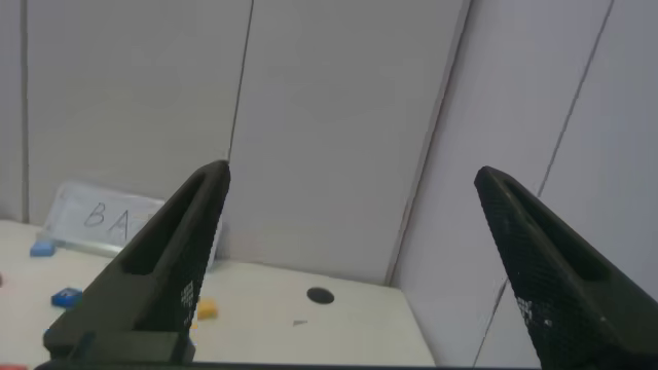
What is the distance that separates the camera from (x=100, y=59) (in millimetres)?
639

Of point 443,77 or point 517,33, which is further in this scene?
point 443,77

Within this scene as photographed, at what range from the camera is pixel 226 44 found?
2.108 feet

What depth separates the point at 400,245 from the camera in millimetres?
816

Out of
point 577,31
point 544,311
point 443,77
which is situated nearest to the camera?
point 544,311

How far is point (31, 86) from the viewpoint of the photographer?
64.6 centimetres

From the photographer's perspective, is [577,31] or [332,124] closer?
[577,31]

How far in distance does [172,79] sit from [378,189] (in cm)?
48.3

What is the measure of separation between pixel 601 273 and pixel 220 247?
2.434 feet

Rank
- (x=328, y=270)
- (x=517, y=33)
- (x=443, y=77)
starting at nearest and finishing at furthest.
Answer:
1. (x=517, y=33)
2. (x=443, y=77)
3. (x=328, y=270)

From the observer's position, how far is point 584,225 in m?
0.379

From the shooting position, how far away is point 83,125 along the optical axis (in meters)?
0.669

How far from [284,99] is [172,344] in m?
0.654

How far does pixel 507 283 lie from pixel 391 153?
35.2 centimetres

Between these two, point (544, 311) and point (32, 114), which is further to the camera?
point (32, 114)

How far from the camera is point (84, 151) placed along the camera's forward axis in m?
0.682

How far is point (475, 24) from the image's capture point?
0.657m

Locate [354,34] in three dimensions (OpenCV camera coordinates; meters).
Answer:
(0.055, -0.305, 0.657)

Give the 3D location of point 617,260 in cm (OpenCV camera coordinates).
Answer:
(29.9, 7.4, 33.9)

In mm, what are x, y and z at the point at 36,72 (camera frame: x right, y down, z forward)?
(-562, -226, 640)

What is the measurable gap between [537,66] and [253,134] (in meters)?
0.508

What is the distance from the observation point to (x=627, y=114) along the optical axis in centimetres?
35.1

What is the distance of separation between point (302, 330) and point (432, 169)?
1.405 ft
